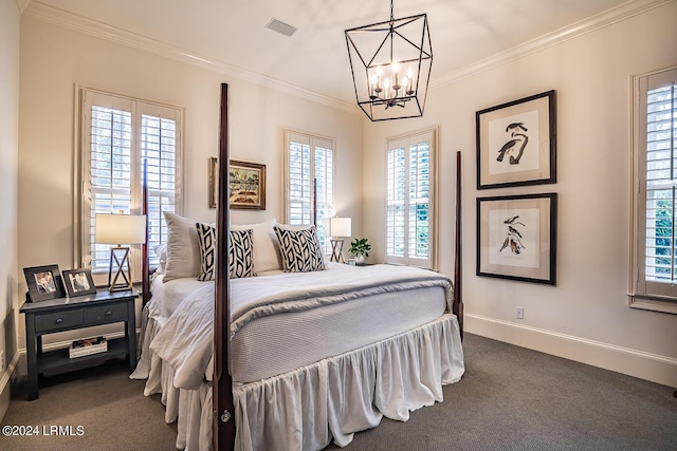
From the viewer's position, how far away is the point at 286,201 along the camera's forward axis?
14.1 ft

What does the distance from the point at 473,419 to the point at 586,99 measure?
9.43ft

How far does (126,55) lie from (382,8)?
7.97 ft

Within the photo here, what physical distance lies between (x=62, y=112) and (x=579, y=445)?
14.5 feet

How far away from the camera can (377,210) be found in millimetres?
4969

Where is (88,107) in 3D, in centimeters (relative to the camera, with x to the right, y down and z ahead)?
(-221, -105, 295)

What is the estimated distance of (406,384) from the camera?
2275 mm

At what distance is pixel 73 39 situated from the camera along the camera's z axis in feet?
9.55

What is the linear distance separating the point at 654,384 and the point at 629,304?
60 cm

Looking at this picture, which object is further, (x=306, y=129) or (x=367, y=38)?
(x=306, y=129)

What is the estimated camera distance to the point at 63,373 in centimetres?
265

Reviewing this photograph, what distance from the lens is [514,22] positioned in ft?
9.87

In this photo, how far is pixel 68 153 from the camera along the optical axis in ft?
9.47

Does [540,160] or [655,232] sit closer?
[655,232]

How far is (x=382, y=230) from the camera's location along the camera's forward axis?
16.0 ft

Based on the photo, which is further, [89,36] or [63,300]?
[89,36]

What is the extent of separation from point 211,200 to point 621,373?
13.6 ft

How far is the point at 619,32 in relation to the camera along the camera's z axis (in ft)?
9.26

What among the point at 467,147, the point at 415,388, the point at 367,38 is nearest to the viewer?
the point at 415,388

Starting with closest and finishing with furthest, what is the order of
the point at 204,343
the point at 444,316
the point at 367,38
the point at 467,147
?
the point at 204,343
the point at 444,316
the point at 367,38
the point at 467,147

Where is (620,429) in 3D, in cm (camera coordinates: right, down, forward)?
(169, 122, 200)

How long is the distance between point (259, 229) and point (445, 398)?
6.87ft

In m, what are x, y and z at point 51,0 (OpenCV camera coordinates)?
(-2.30, -1.81, 2.68)
